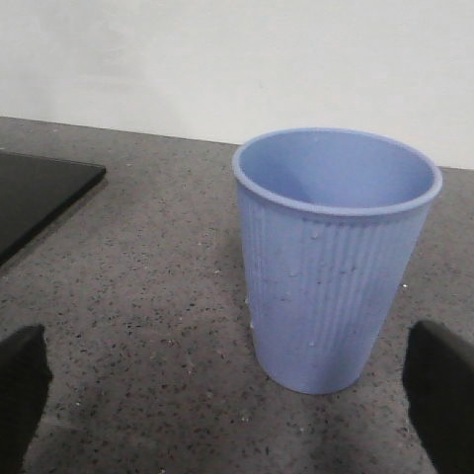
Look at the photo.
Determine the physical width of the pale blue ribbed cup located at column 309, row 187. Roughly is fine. 7 cm
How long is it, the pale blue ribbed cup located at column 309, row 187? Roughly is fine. 12 cm
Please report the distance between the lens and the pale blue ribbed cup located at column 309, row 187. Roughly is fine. 24 cm
